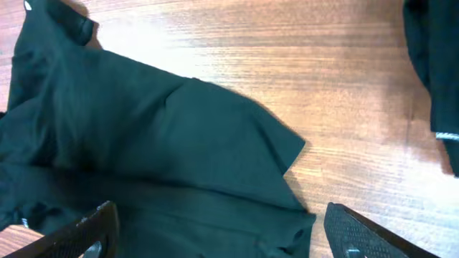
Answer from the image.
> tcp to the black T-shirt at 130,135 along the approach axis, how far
21.3 cm
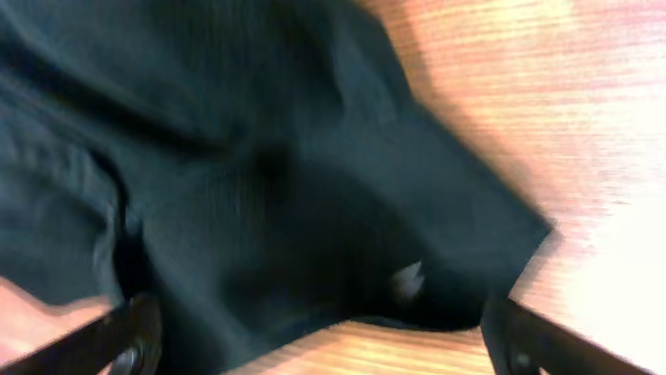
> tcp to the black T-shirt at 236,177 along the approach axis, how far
7.6 cm
